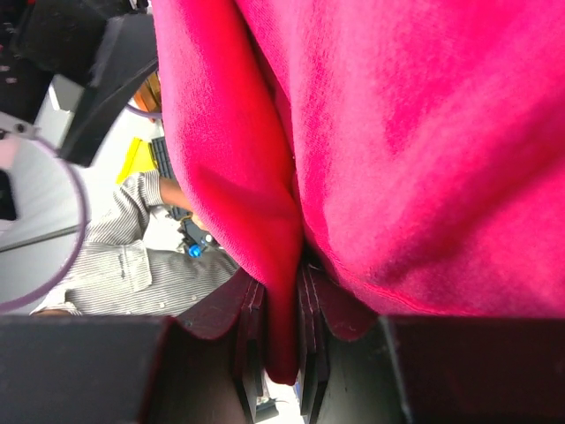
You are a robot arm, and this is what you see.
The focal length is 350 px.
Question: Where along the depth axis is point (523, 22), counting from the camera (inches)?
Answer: Approximately 3.2 inches.

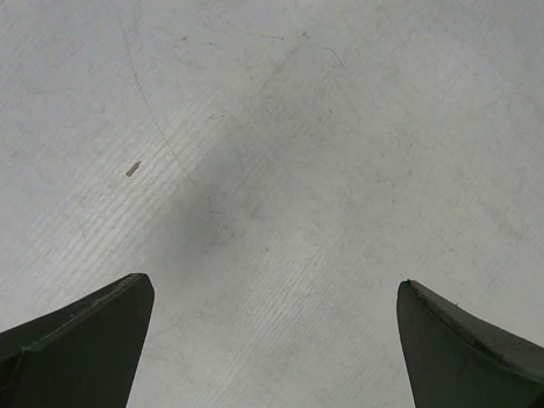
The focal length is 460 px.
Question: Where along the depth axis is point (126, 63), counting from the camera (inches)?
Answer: Approximately 11.7 inches.

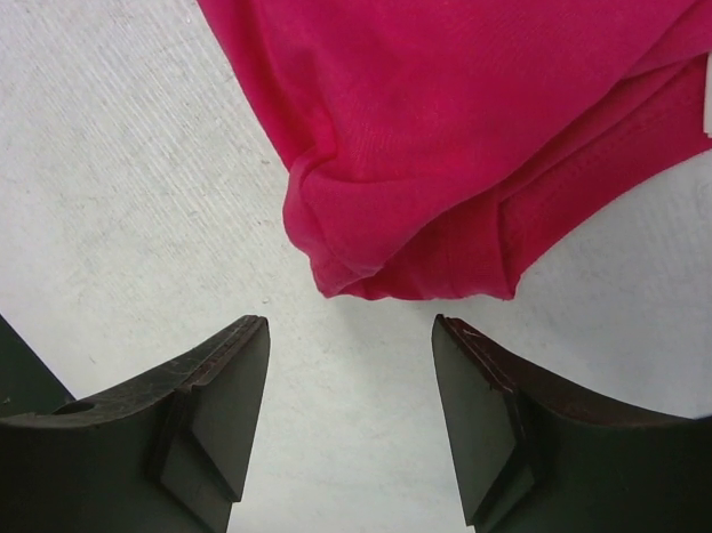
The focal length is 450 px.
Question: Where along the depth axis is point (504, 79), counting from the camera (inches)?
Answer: Approximately 5.0 inches.

